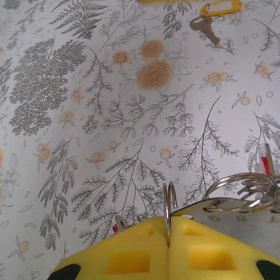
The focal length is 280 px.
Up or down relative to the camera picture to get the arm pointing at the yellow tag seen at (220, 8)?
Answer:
up
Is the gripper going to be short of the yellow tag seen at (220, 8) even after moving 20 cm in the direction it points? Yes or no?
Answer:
Yes
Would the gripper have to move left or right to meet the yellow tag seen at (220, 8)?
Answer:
right
